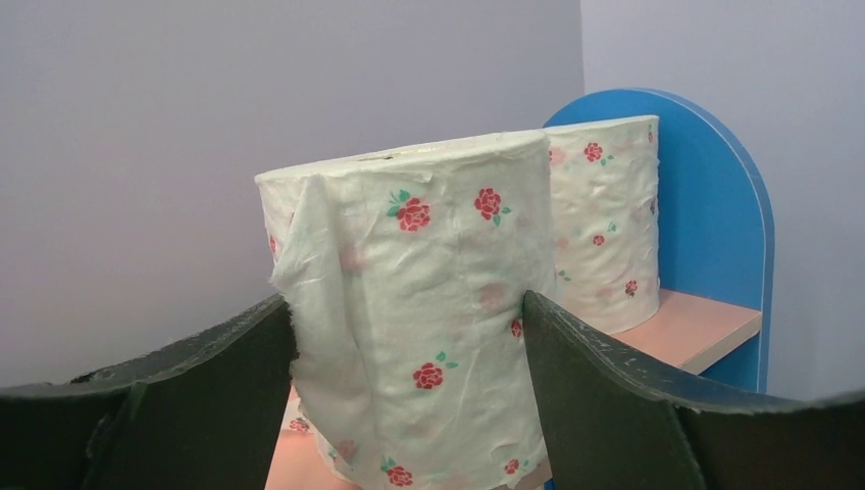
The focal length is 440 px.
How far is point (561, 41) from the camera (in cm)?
52.3
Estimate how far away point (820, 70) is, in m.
0.392
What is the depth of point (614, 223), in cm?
23.1
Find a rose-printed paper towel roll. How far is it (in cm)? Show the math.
Pixel: (605, 150)
Edge pixels: (601, 121), (618, 331)
Size in the image = sqrt((618 - 601)^2 + (331 - 121)^2) = 211 px
True size ≈ 11.4 cm
Depth = focal length * true size / size in the image = 440 * 11.4 / 211 = 23.8 cm
